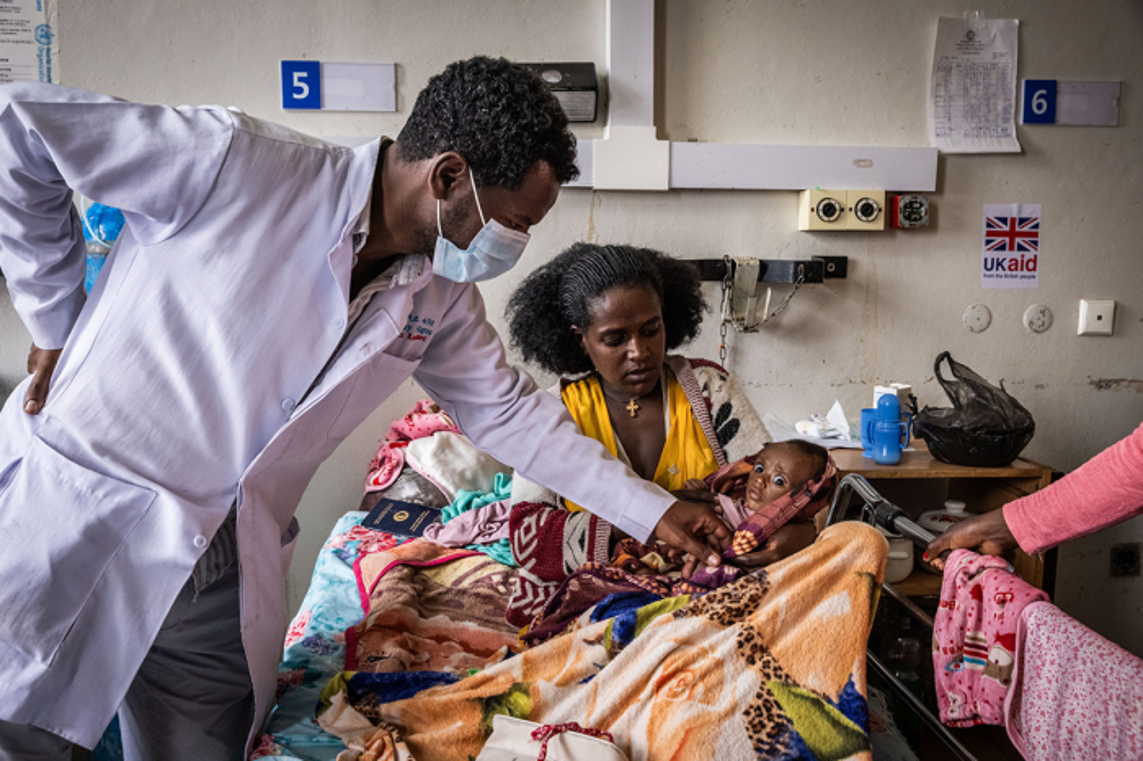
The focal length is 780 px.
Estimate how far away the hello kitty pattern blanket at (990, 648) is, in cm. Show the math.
Edges: (1001, 557), (962, 727)
True size ≈ 30.1 cm
Apparent size = √((1001 − 962)² + (727 − 557)²) = 174 px
Depth = focal length × true size / apparent size = 780 × 30.1 / 174 = 134.9 cm
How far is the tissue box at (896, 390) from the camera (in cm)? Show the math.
Edges: (872, 393), (911, 393)
True size ≈ 15.6 cm
Apparent size = 911 − 872 = 39 px
Depth = focal length × true size / apparent size = 780 × 15.6 / 39 = 312.0 cm
